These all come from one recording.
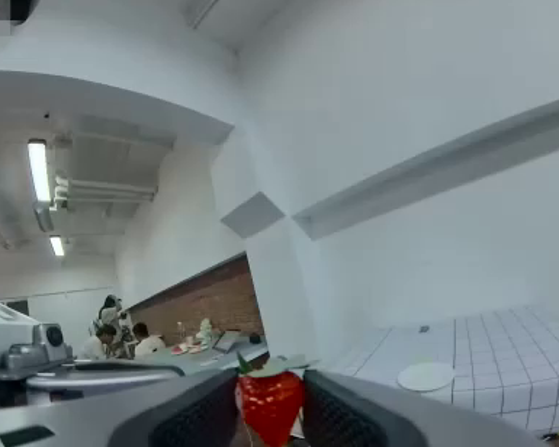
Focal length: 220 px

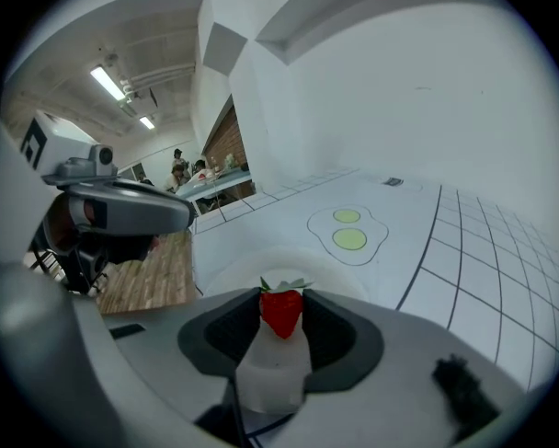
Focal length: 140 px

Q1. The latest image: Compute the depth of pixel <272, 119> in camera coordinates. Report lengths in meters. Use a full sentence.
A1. The distance from the camera to pixel <272, 119> is 0.56 meters.

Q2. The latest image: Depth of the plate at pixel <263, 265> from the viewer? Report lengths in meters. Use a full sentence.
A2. Relative to the camera, the plate at pixel <263, 265> sits at a depth of 0.16 meters.

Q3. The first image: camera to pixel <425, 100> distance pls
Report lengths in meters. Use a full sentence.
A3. The camera's distance to pixel <425, 100> comes out to 0.81 meters.

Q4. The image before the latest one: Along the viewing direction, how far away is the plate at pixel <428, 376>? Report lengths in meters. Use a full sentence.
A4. From the lens, the plate at pixel <428, 376> is about 0.42 meters away.

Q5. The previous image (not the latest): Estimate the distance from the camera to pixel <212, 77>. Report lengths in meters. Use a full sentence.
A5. The distance between the lens and pixel <212, 77> is 1.39 meters.

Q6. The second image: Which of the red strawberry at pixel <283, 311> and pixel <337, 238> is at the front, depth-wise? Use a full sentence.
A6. Between the red strawberry at pixel <283, 311> and pixel <337, 238>, the one closer to the camera is the red strawberry at pixel <283, 311>.

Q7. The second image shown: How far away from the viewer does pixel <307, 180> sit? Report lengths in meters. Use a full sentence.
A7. Looking through the camera, pixel <307, 180> is about 0.45 meters away.

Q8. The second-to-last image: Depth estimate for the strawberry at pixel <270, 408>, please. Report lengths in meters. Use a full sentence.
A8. Looking through the camera, the strawberry at pixel <270, 408> is about 0.08 meters away.

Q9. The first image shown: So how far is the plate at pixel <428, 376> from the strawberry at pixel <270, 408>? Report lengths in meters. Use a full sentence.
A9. The distance separating the plate at pixel <428, 376> and the strawberry at pixel <270, 408> is roughly 0.61 meters.

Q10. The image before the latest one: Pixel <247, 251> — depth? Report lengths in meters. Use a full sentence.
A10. In camera coordinates, pixel <247, 251> has a depth of 1.42 meters.

